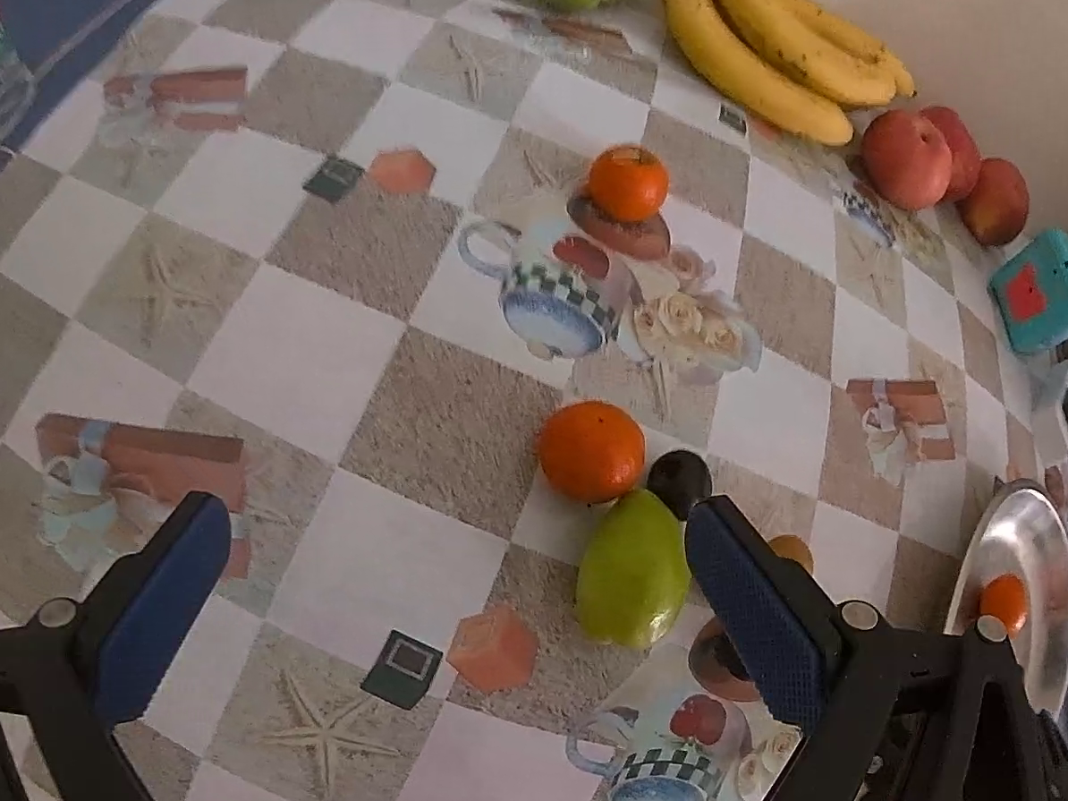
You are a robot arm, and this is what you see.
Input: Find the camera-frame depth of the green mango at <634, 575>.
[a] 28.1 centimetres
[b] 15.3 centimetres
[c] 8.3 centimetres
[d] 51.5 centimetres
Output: [b] 15.3 centimetres
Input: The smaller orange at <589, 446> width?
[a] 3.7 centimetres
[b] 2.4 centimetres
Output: [a] 3.7 centimetres
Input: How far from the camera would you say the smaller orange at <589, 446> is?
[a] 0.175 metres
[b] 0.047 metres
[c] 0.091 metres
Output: [a] 0.175 metres
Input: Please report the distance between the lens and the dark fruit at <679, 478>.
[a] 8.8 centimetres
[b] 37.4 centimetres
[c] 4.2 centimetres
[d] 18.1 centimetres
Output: [d] 18.1 centimetres
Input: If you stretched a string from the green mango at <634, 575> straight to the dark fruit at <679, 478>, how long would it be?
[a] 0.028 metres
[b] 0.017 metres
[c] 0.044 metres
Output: [c] 0.044 metres
